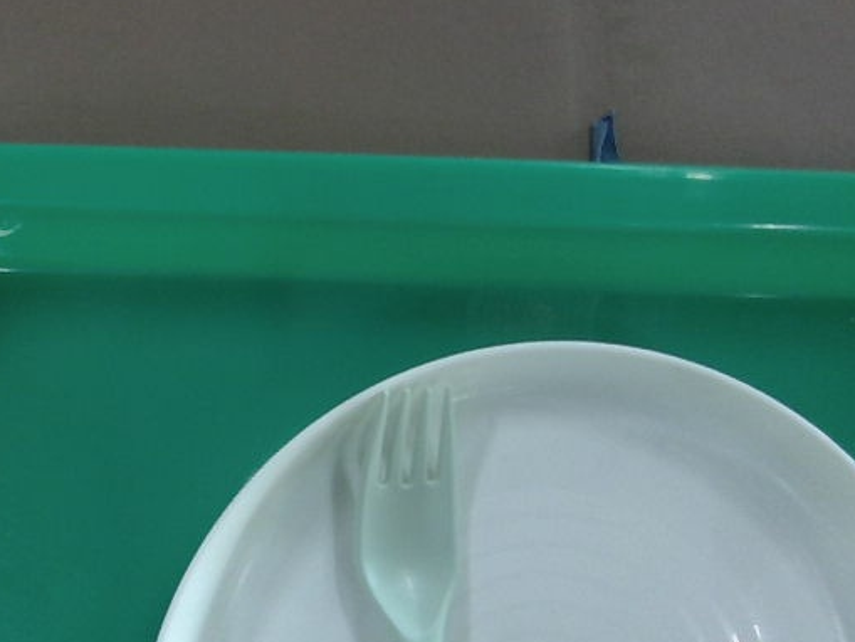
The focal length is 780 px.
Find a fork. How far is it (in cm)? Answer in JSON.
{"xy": [409, 518], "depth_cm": 18.2}
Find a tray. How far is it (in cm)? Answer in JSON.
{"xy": [57, 347], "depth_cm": 19.2}
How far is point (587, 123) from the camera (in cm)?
20.1
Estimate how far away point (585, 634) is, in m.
0.18
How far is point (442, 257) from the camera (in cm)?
18.6
